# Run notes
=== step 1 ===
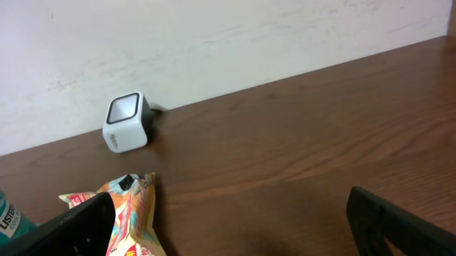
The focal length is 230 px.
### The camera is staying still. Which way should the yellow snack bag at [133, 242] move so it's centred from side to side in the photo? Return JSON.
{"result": "right"}

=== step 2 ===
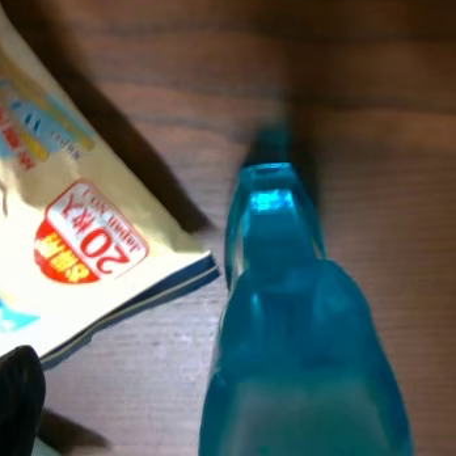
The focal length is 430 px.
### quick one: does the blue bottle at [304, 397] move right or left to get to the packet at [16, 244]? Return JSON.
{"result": "left"}

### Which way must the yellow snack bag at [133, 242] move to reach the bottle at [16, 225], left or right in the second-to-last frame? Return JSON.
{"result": "left"}

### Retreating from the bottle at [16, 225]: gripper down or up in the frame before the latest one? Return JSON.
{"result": "up"}

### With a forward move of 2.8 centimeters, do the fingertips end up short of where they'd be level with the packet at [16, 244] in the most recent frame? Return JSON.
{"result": true}

